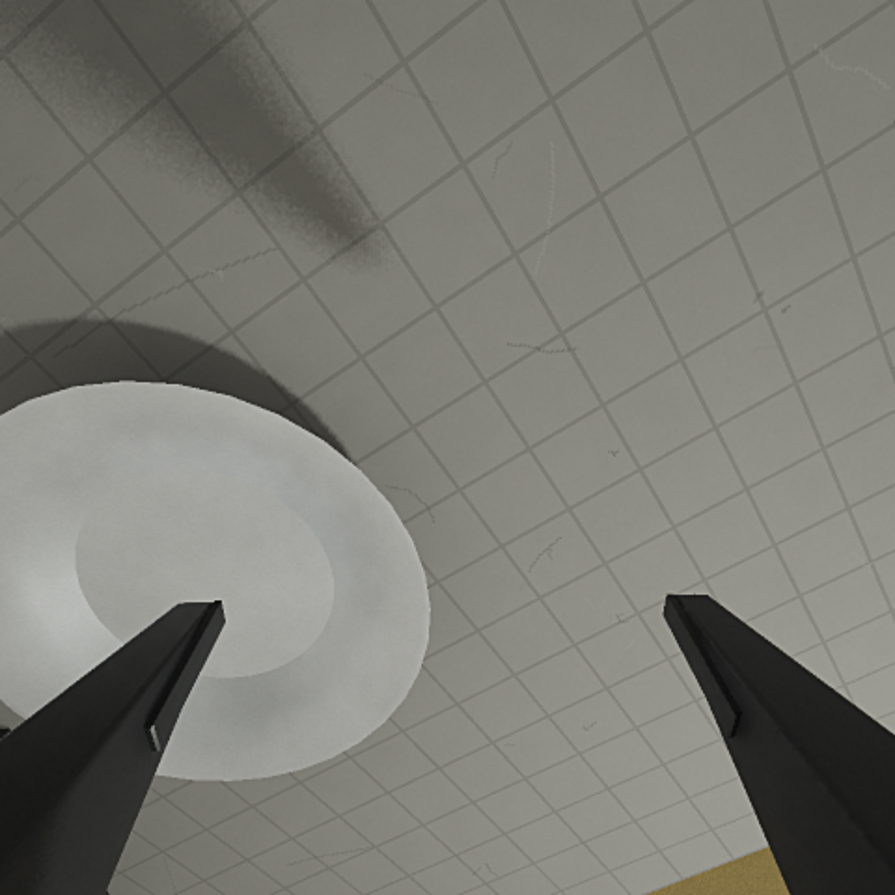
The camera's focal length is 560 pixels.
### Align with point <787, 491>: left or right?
right

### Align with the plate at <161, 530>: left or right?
left

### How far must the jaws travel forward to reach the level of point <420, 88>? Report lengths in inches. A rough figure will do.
about 3 in

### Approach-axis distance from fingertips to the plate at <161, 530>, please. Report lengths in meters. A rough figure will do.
about 0.08 m

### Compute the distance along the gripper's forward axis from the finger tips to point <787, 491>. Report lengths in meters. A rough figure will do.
about 0.08 m

